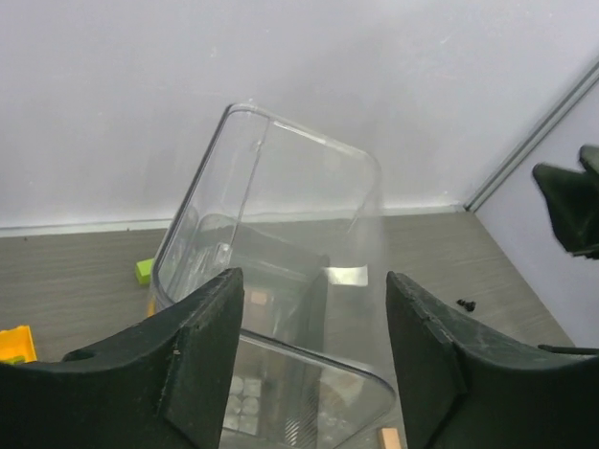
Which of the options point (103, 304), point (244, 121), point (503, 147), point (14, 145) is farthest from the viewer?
point (503, 147)

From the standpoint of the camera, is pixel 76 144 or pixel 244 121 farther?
pixel 76 144

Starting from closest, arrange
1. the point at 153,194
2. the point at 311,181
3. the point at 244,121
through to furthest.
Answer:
the point at 244,121 → the point at 311,181 → the point at 153,194

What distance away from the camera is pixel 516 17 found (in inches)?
25.89

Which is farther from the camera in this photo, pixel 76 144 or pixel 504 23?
pixel 504 23

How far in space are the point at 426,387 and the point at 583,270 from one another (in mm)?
970

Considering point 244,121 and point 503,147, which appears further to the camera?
point 503,147

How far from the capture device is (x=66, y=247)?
597 millimetres

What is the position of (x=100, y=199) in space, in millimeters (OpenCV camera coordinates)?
(-292, -37, 622)

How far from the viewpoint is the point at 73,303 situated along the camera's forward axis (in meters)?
0.546

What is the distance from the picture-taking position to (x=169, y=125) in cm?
57.2

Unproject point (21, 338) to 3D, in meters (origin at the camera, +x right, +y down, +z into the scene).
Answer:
(-0.313, 0.129, 0.477)

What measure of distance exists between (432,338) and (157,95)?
1.729 ft

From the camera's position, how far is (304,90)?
0.612 meters

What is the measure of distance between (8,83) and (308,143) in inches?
13.09

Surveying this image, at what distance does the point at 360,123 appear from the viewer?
0.705 metres

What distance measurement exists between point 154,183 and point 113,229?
0.096 meters

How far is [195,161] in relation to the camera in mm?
634

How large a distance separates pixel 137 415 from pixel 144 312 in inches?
21.50

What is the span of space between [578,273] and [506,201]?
0.236 metres

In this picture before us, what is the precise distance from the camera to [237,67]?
54.4 cm

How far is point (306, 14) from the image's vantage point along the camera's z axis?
0.525m

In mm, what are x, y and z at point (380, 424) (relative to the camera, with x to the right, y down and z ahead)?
(116, 286, 580)
